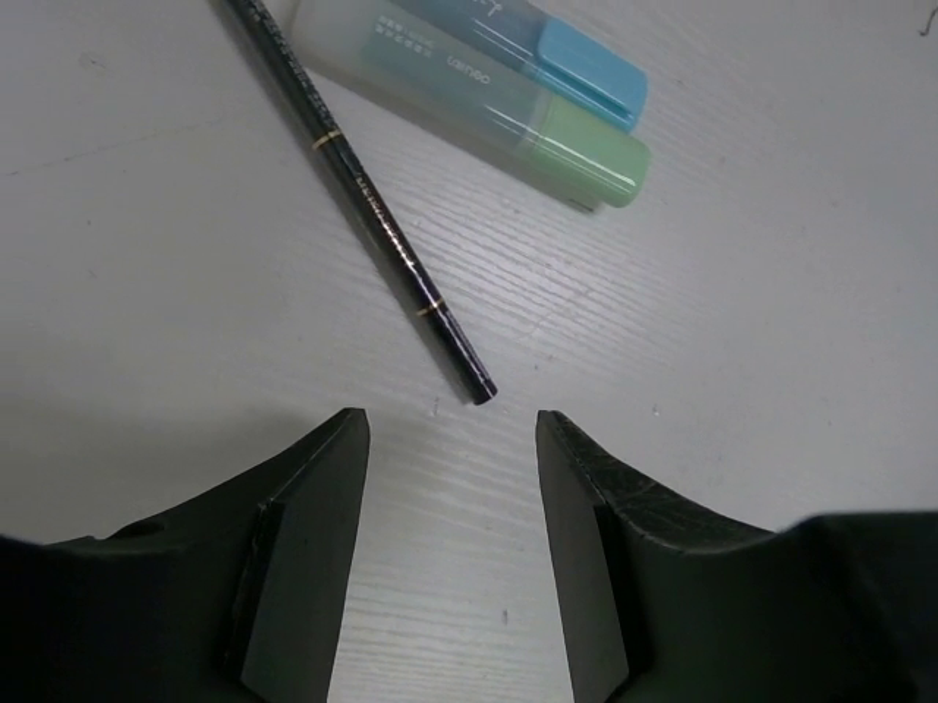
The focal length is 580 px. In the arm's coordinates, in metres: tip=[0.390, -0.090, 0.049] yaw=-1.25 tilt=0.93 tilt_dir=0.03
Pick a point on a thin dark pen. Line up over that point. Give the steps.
Thin dark pen: at (374, 220)
Where the gripper would land: (413, 409)
Offset right in the picture ≈ -0.014 m
Offset up in the picture ≈ 0.057 m
Picture right, in the arm's axes = (cos(yaw), sin(yaw)) = (cos(-1.25), sin(-1.25)) = (0.315, -0.949)
Picture up, in the arm's axes = (-sin(yaw), cos(yaw)) = (0.949, 0.315)
Move = offset right × picture right + offset up × picture up = -0.014 × (0.315, -0.949) + 0.057 × (0.949, 0.315) = (0.050, 0.031) m
New position = tip + move = (0.390, -0.090) + (0.050, 0.031) = (0.440, -0.059) m
Length of the move = √(0.050² + 0.031²) = 0.059 m
Already lined up (within 0.02 m)? 0.059 ≥ 0.02, so no
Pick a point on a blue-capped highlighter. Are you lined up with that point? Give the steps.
Blue-capped highlighter: at (586, 76)
Where the gripper would land: (413, 409)
Offset right in the picture ≈ 0.055 m
Offset up in the picture ≈ 0.107 m
Picture right, in the arm's axes = (cos(yaw), sin(yaw)) = (cos(-1.25), sin(-1.25)) = (0.315, -0.949)
Picture up, in the arm's axes = (-sin(yaw), cos(yaw)) = (0.949, 0.315)
Move = offset right × picture right + offset up × picture up = 0.055 × (0.315, -0.949) + 0.107 × (0.949, 0.315) = (0.119, -0.018) m
New position = tip + move = (0.390, -0.090) + (0.119, -0.018) = (0.509, -0.108) m
Length of the move = √(0.119² + (-0.018)²) = 0.120 m
Lined up (within 0.02 m)? 0.120 ≥ 0.02, so no
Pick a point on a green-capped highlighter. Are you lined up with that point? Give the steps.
Green-capped highlighter: at (579, 154)
Where the gripper would land: (413, 409)
Offset right in the picture ≈ 0.050 m
Offset up in the picture ≈ 0.080 m
Picture right, in the arm's axes = (cos(yaw), sin(yaw)) = (cos(-1.25), sin(-1.25)) = (0.315, -0.949)
Picture up, in the arm's axes = (-sin(yaw), cos(yaw)) = (0.949, 0.315)
Move = offset right × picture right + offset up × picture up = 0.050 × (0.315, -0.949) + 0.080 × (0.949, 0.315) = (0.092, -0.022) m
New position = tip + move = (0.390, -0.090) + (0.092, -0.022) = (0.482, -0.112) m
Length of the move = √(0.092² + (-0.022)²) = 0.095 m
Lined up (within 0.02 m)? 0.095 ≥ 0.02, so no
